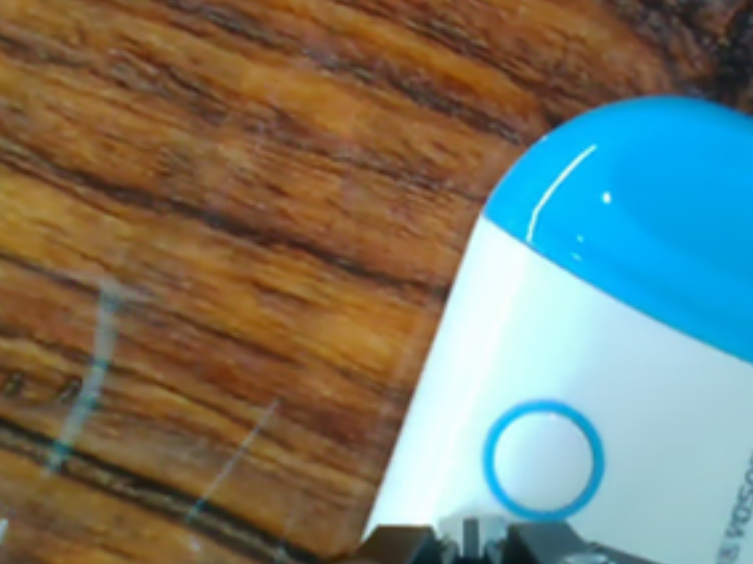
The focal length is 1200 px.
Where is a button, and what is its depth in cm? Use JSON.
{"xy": [544, 440], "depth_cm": 26.0}
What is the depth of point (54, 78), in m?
0.268
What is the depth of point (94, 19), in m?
0.269
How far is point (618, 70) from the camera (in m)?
0.288
